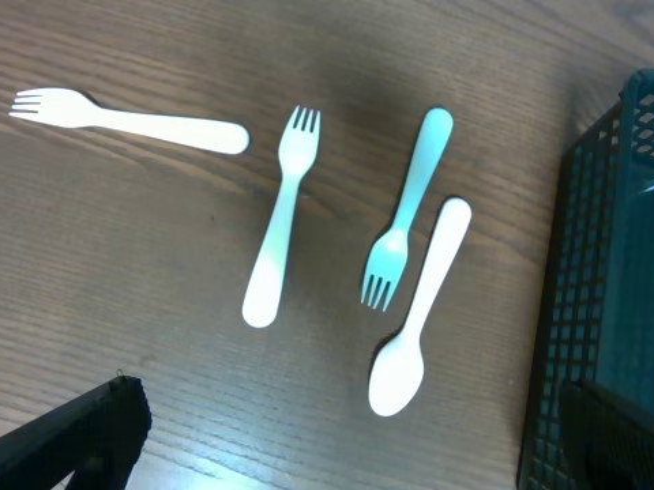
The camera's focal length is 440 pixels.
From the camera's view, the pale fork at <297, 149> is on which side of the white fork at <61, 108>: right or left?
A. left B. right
B.

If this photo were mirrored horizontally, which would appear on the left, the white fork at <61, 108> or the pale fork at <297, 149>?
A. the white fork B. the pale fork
B.

